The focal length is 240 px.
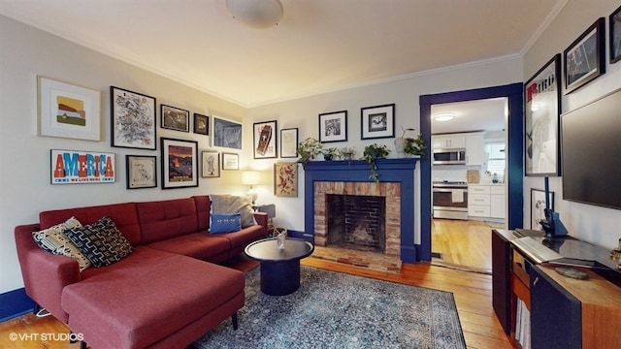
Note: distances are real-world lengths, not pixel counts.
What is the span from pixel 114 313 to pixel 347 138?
3.15 meters

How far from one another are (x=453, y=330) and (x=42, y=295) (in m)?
3.04

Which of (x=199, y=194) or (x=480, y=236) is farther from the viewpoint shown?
(x=480, y=236)

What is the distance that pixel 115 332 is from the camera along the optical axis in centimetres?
121

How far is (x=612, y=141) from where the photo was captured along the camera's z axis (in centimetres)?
121

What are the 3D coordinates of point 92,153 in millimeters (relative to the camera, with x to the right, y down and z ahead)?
(-2211, -212, 2438)

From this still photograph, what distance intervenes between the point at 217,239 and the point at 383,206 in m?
2.36

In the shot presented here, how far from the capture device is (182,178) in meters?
3.33

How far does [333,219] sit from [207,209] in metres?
1.91

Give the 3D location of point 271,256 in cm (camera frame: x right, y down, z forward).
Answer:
(-37, 76, 224)

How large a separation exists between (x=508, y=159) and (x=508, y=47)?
121 centimetres

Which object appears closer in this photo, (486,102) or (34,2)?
(34,2)

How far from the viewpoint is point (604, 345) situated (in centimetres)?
88

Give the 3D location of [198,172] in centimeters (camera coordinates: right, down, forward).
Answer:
(-167, -4, 357)

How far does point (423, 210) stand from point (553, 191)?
4.33ft

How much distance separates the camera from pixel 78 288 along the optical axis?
152cm

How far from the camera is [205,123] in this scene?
3.67 meters

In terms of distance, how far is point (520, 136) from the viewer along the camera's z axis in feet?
8.82

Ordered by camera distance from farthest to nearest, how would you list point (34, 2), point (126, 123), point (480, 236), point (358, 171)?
1. point (480, 236)
2. point (358, 171)
3. point (126, 123)
4. point (34, 2)

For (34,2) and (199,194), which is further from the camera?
(199,194)

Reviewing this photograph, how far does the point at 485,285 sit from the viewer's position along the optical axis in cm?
249

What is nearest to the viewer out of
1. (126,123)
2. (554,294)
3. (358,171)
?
(554,294)

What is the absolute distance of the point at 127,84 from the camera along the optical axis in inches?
108
